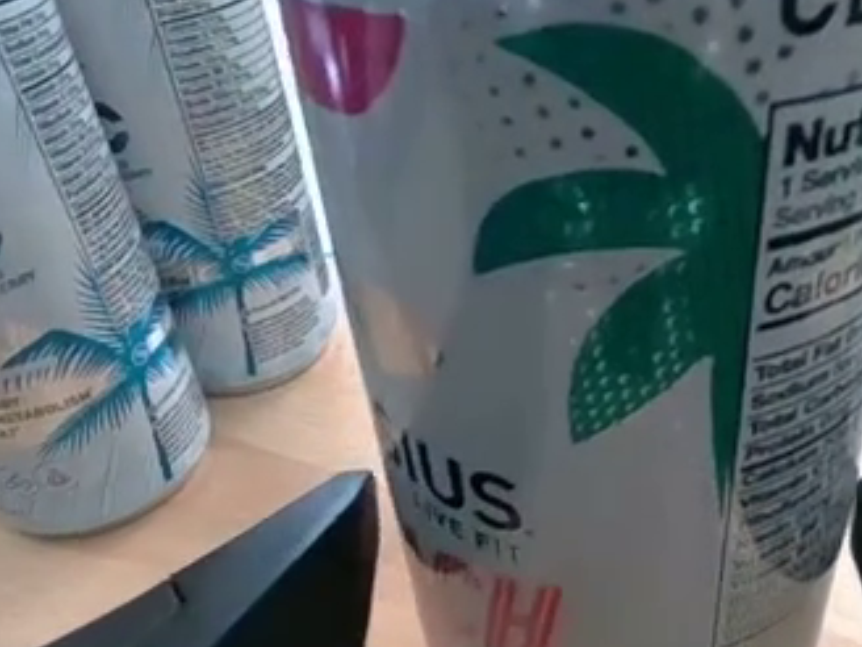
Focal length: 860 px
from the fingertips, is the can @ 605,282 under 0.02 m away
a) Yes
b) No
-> b) No
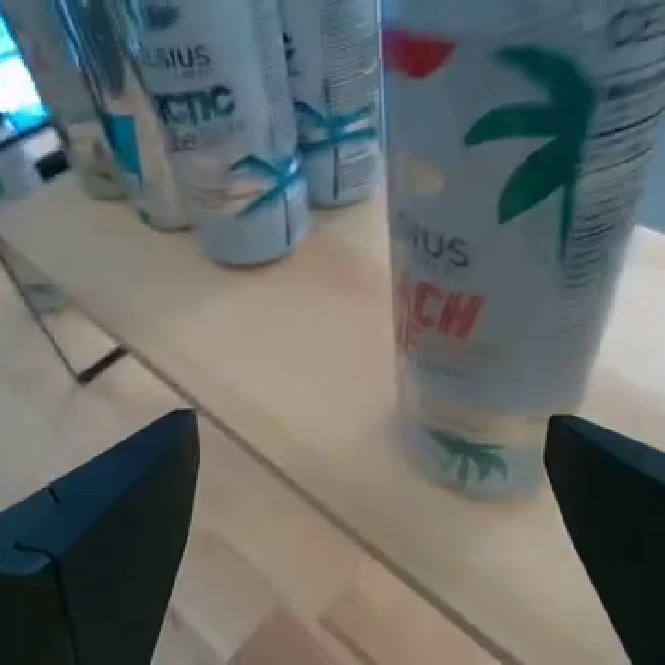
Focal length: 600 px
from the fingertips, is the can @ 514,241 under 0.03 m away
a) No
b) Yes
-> a) No
